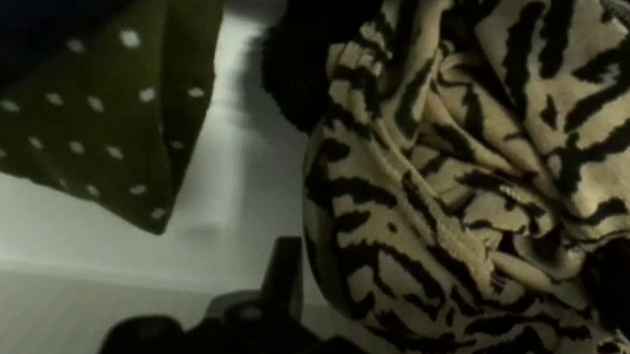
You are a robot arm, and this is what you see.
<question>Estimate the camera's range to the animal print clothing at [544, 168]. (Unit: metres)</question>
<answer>It's about 0.134 m away.</answer>
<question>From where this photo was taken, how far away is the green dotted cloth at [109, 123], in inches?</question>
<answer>The camera is 5.8 in from the green dotted cloth at [109, 123].</answer>
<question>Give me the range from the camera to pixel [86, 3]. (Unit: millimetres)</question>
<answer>121 mm from the camera.</answer>
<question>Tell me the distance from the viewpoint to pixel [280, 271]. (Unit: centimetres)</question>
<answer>Roughly 13.5 cm.</answer>
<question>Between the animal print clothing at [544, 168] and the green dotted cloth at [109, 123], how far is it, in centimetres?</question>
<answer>Roughly 11.0 cm in a straight line.</answer>
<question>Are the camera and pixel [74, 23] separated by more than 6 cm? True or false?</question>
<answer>True</answer>
